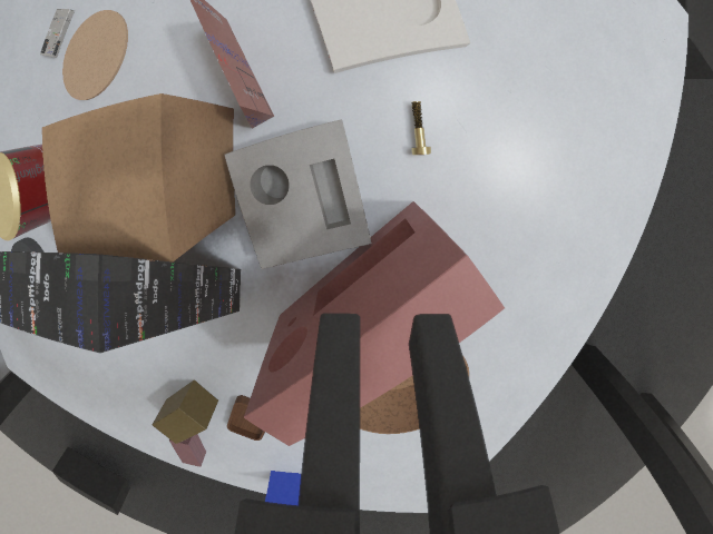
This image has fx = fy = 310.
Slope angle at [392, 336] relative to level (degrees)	0°
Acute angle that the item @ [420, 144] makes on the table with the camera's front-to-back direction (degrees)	5°
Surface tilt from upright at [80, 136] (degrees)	90°
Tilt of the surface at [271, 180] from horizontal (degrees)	0°
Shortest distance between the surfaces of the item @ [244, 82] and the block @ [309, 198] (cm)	1.5 cm
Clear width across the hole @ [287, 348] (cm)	4.0 cm
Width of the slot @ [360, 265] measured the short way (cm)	3.8 cm
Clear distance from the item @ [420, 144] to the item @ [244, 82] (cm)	10.6 cm
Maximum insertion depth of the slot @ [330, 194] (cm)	1.6 cm
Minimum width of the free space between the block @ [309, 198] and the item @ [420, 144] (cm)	4.6 cm
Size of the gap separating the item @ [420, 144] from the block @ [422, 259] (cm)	3.8 cm
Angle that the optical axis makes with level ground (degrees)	67°
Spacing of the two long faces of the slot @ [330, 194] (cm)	1.8 cm
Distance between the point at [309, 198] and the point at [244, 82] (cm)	9.3 cm
